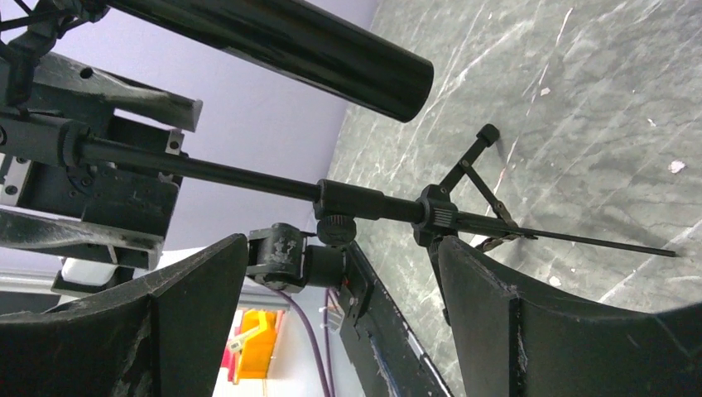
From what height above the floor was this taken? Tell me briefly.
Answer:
The camera is 21 cm above the floor.
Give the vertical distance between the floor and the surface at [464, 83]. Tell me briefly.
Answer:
Relative to the floor, the height of the surface at [464, 83] is 0 cm.
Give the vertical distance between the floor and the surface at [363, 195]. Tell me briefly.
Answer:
Measured up from the floor, the surface at [363, 195] is at 13 cm.
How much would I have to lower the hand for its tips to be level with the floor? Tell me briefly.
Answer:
The fingertips are 16 cm off the floor.
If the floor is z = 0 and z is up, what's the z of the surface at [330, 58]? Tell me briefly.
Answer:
The surface at [330, 58] is 18 cm above the floor.
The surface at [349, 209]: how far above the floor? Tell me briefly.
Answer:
The surface at [349, 209] is 14 cm above the floor.
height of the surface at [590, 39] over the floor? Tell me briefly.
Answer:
The surface at [590, 39] is 0 cm above the floor.
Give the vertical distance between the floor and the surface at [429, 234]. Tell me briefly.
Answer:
Relative to the floor, the height of the surface at [429, 234] is 8 cm.
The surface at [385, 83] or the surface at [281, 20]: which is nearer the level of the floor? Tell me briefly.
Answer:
The one that's lower is the surface at [385, 83].
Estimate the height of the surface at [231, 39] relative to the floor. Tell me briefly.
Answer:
Relative to the floor, the height of the surface at [231, 39] is 22 cm.
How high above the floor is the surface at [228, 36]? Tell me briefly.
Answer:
The surface at [228, 36] is 22 cm above the floor.
